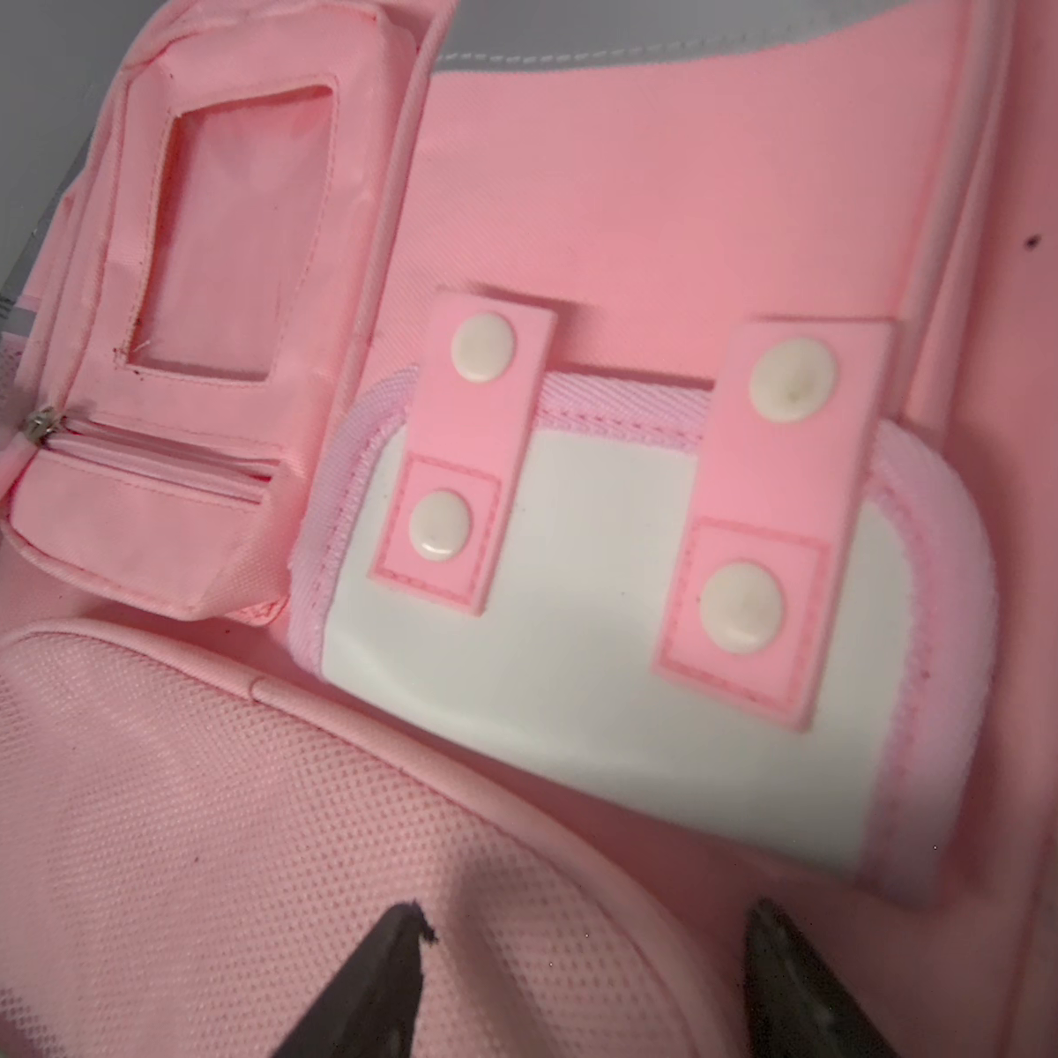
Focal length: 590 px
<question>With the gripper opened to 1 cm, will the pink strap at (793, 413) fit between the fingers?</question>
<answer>No.</answer>
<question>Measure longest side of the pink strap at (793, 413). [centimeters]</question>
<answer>Somewhere around 5.6 cm.</answer>
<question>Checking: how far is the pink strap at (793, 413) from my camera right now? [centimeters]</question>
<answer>The camera is 9.1 cm from the pink strap at (793, 413).</answer>
